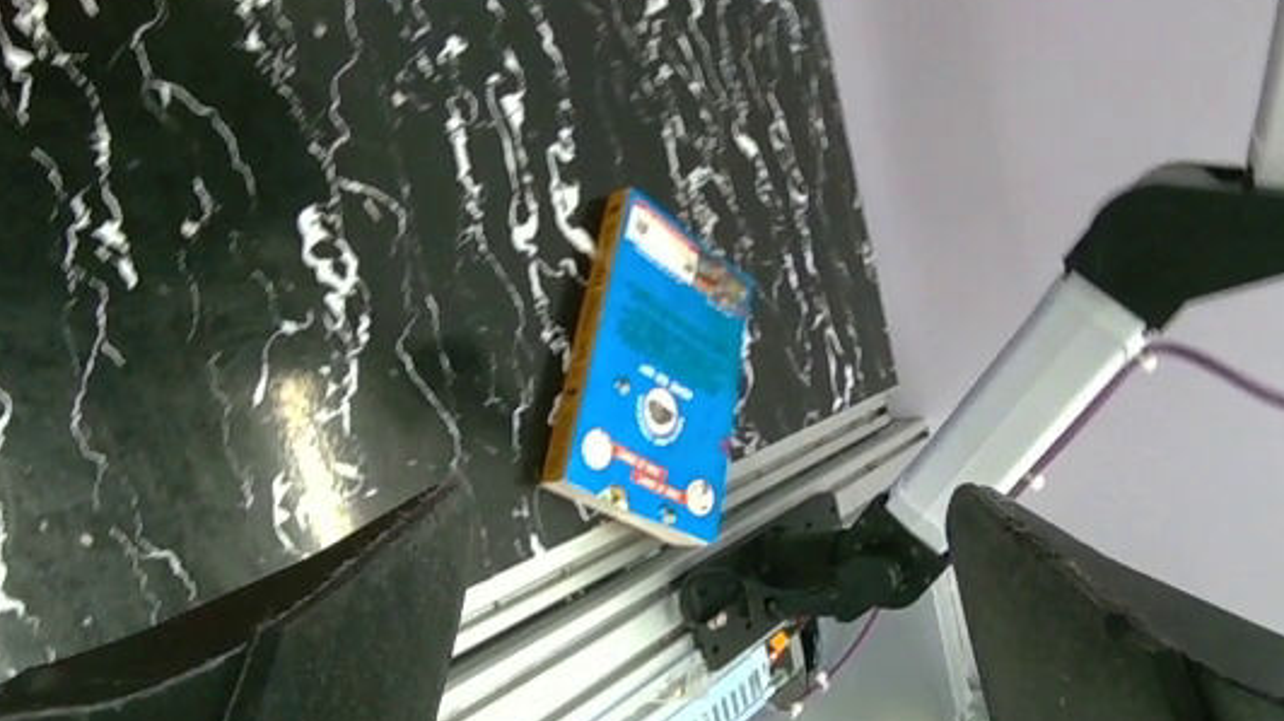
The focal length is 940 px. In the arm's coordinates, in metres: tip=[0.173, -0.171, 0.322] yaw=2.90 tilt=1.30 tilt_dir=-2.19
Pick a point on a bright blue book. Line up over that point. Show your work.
Bright blue book: at (655, 370)
Where the gripper would land: (18, 549)
Error right in the picture ≈ 0.313 m
Error up in the picture ≈ 0.130 m
Picture right, in the arm's axes = (cos(yaw), sin(yaw)) = (cos(2.90), sin(2.90)) = (-0.971, 0.239)
Picture up, in the arm's axes = (-sin(yaw), cos(yaw)) = (-0.239, -0.971)
Move = error right × picture right + error up × picture up = 0.313 × (-0.971, 0.239) + 0.130 × (-0.239, -0.971) = (-0.335, -0.051) m
New position = tip + move = (0.173, -0.171) + (-0.335, -0.051) = (-0.162, -0.222) m
Distance to move = √((-0.335)² + (-0.051)²) = 0.339 m
Lined up before moving (within 0.02 m)? 0.339 ≥ 0.02, so no
